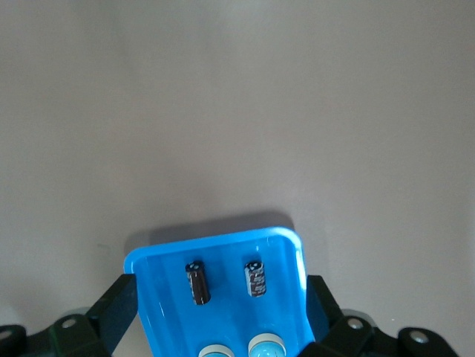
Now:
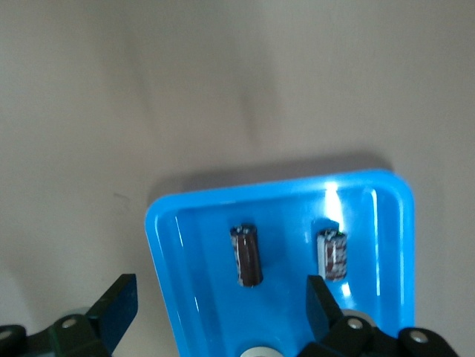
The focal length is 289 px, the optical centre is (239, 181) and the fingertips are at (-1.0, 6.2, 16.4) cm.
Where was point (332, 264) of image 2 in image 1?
[255, 285]
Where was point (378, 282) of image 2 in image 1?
[288, 296]
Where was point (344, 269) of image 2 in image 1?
[264, 288]
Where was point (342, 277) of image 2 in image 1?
[262, 293]
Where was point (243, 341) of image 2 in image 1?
[201, 341]
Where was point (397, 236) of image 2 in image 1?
[296, 267]
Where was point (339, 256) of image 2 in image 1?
[259, 281]
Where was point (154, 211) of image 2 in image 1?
[130, 258]
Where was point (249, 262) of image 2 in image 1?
[200, 288]
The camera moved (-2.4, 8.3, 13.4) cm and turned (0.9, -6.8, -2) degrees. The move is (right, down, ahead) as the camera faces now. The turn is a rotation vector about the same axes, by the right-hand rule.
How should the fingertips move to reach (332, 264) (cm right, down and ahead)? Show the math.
Match in image 1: (255, 285)
Lens distortion: small
With the camera's turn undone = (255, 285) rotated by (-0.9, 6.8, 2) degrees = (286, 293)
Shift in x = 286 - 332 = -46 px
Pixels from centre = 286 - 239 = 47 px
Depth = (focal length * move right - pixels from centre * move ahead) / shift = (289 * (-2.4) - 47 * 13.4) / (-46) = (-693.6 - 629.8) / (-46) = -1323.4 / (-46) = 28.8 cm
Right of the camera = (x - centre x) * depth / focal length = (332 - 239) * 28.8 / 289 = 9.3 cm
Down from the camera = (y - centre y) * depth / focal length = (264 - 181) * 28.8 / 289 = 8.3 cm
Offset = (right, down, depth) - fingertips = (9.3, 8.3, 28.8) - (-1.0, 6.2, 16.4) = (10.3, 2.1, 12.4) cm
Is that point where the fingertips would close? no
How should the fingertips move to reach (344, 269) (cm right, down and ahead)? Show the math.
Match in image 1: (264, 288)
Lens distortion: small
With the camera's turn undone = (264, 288) rotated by (-0.9, 6.8, 2) degrees = (295, 296)
Shift in x = 295 - 344 = -49 px
Pixels from centre = 295 - 239 = 56 px
Depth = (focal length * move right - pixels from centre * move ahead) / shift = (289 * (-2.4) - 56 * 13.4) / (-49) = (-693.6 - 750.4) / (-49) = -1444 / (-49) = 29.5 cm
Right of the camera = (x - centre x) * depth / focal length = (344 - 239) * 29.5 / 289 = 10.7 cm
Down from the camera = (y - centre y) * depth / focal length = (269 - 181) * 29.5 / 289 = 9.0 cm
Offset = (right, down, depth) - fingertips = (10.7, 9.0, 29.5) - (-1.0, 6.2, 16.4) = (11.7, 2.8, 13.1) cm
Is that point where the fingertips would close? no
